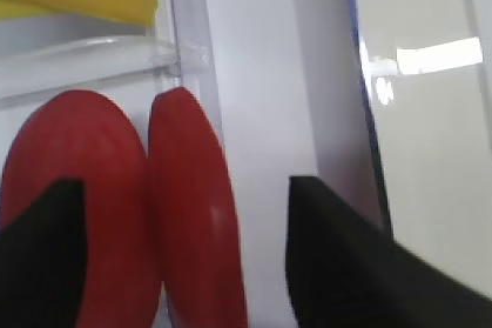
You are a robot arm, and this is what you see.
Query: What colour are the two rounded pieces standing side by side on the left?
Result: They are red.
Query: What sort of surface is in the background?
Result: A pale, whitish surface with a shiny area on the right
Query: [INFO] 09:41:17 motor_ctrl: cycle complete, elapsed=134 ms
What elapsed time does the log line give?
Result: 134 ms
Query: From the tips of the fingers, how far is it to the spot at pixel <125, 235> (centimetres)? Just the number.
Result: 6.8
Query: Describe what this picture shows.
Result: A close-up view shows two rounded red pieces side by side by a clear plastic-looking divider, with a bit of yellow at the top and blurry dark gripper fingers at the bottom.
